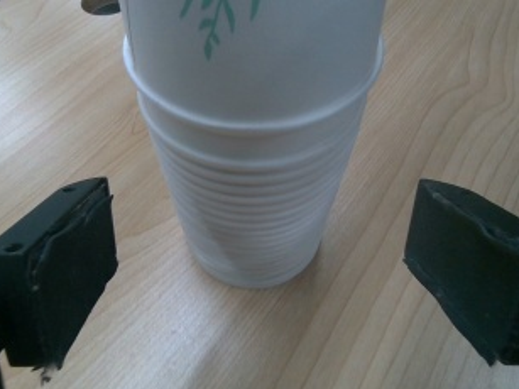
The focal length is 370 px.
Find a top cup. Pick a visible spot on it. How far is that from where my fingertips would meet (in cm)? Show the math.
Where the fingertips would meet: pixel (271, 224), depth: about 11.2 cm
Top cup: pixel (244, 61), depth: about 7.6 cm
Ahead = object depth - fingertip depth = 7.6 - 11.2 = -3.6 cm
Right of the fingertips: about -0.9 cm
Down from the fingertips: about -3.6 cm
Distance = sqrt(ahead^2 + right^2 + down^2) = sqrt((-3.6)^2 + (-0.9)^2 + (-3.6)^2) = 5.2 cm
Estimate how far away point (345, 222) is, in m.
0.198
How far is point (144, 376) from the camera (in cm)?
16.0
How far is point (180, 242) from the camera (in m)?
0.194
